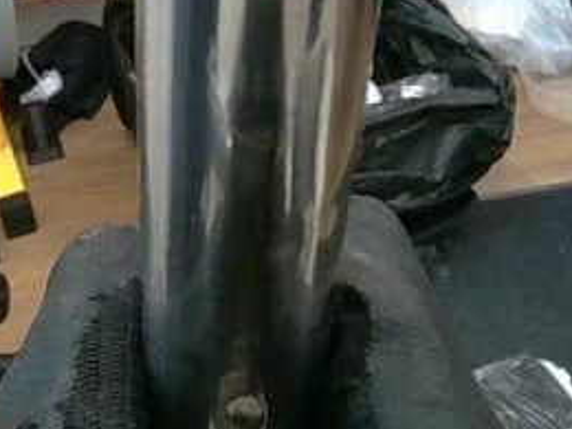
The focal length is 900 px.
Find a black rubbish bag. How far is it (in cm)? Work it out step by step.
Position in the image: (441, 126)
Edges: (419, 235), (454, 20)
Size in pixels = sqrt((454 - 419)**2 + (235 - 20)**2) = 218 px
True size ~ 30.9 cm
Distance = focal length * true size / size in pixels = 900 * 30.9 / 218 = 127.6 cm
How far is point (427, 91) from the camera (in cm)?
119.8
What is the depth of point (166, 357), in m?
0.072
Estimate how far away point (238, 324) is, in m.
0.068
